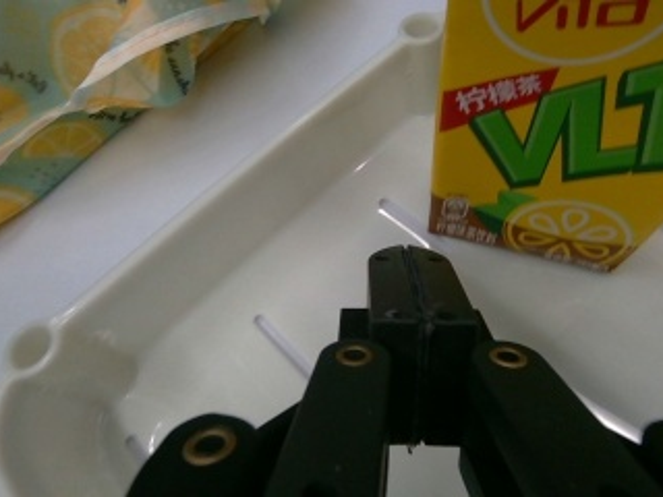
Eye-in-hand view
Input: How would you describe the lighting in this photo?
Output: The lighting is rather dim and soft, with a few bright reflections on the shiny tray.
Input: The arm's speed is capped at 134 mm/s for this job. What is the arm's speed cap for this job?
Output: The arm's speed is capped at 134 mm/s.
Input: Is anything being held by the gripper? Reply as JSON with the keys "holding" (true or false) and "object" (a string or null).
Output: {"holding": false, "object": null}
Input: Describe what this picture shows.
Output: A black gripper reaches over a white tray with a yellow drink carton standing in it, while a lemon-patterned bag lies on the white surface outside the tray.
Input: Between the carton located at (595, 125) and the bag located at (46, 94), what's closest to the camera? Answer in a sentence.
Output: Of the two, the carton located at (595, 125) and the bag located at (46, 94), the one nearest the camera is the carton.
